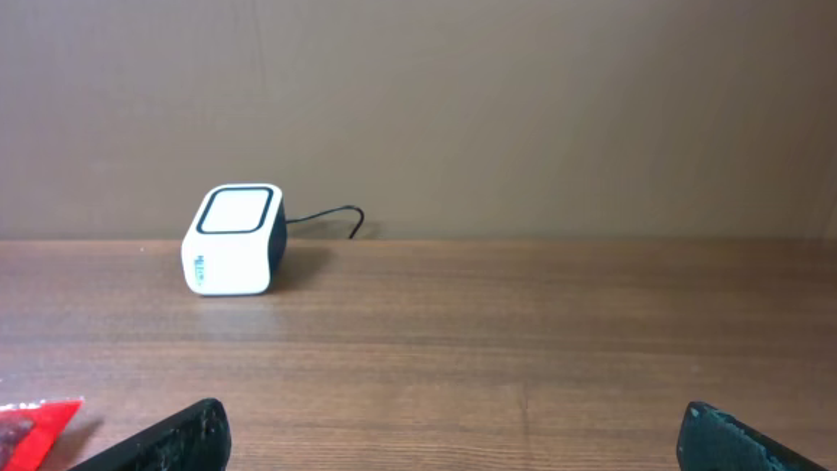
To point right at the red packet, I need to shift 28.2 cm left and 16.1 cm down.
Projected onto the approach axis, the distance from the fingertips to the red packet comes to 15.8 cm.
